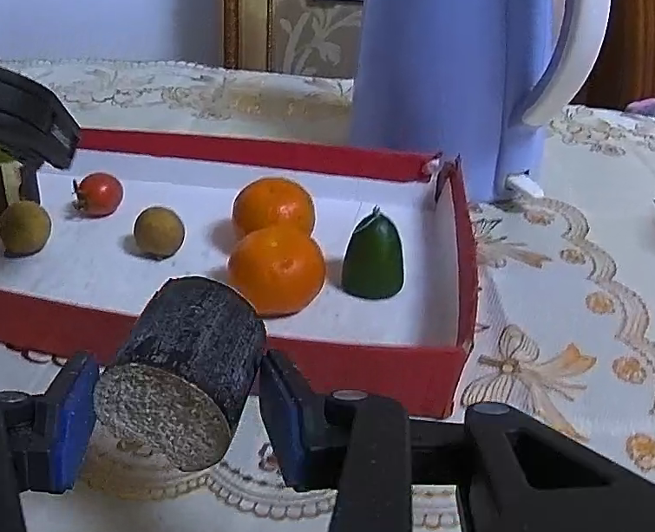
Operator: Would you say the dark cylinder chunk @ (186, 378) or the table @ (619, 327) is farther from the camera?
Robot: the table
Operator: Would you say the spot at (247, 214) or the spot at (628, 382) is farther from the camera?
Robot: the spot at (247, 214)
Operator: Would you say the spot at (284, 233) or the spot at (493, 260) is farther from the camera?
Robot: the spot at (493, 260)
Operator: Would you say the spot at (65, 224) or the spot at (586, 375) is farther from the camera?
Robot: the spot at (65, 224)
